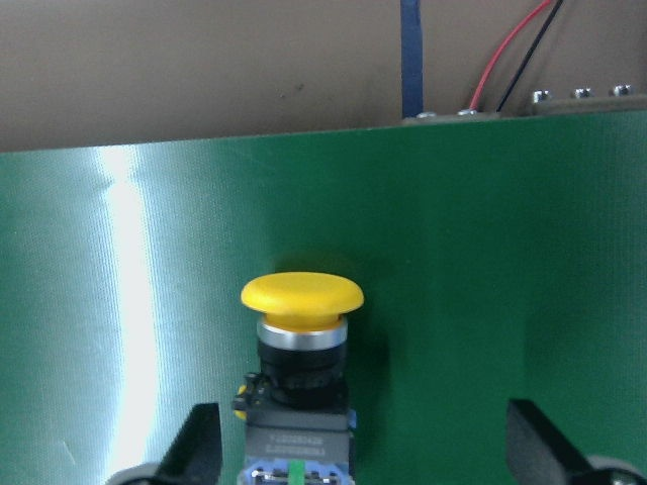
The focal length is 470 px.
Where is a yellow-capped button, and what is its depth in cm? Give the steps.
Location: (297, 302)
Edges: (243, 302), (363, 302)
Size in pixels = 363 - 243 = 120 px
Physical size ≈ 4.1 cm
Distance = focal length × physical size / size in pixels = 470 × 4.1 / 120 = 16.1 cm
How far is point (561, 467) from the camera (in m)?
0.11
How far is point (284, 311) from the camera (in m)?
0.15
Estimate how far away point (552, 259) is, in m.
0.17
